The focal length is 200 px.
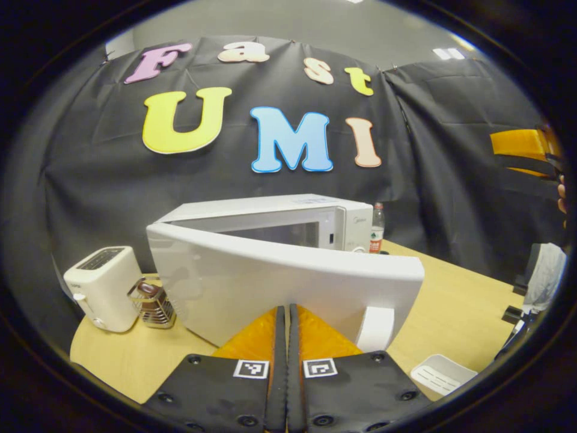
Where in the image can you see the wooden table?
(458,301)

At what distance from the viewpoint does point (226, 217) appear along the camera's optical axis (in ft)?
0.99

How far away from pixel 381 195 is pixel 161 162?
39.57 inches

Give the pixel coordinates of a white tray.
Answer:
(442, 374)

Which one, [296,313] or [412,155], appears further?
[412,155]

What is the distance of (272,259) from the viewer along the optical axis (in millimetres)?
144

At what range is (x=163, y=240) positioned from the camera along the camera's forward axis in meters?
0.21

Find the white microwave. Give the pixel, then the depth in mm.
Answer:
[319,216], 370 mm

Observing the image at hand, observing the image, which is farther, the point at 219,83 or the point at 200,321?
the point at 219,83

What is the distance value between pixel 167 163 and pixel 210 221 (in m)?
0.41

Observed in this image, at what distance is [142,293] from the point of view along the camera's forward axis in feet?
0.93

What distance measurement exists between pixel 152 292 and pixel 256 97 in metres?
0.82

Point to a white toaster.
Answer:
[103,288]

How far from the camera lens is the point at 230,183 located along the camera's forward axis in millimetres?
643

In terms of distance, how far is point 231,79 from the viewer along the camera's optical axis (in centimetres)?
58.3

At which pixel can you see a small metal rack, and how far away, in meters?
(151, 304), 0.285 meters

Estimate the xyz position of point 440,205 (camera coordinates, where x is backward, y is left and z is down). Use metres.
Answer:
(-0.852, -0.880, -0.078)

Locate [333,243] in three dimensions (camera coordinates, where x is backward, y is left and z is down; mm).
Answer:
(-389, -95, 63)

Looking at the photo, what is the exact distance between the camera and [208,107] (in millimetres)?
558

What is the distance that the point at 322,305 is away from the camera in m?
0.14

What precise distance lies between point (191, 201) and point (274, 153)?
367 mm

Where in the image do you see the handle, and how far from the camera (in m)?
[375, 328], 0.099 m

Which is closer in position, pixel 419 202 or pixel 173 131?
pixel 173 131
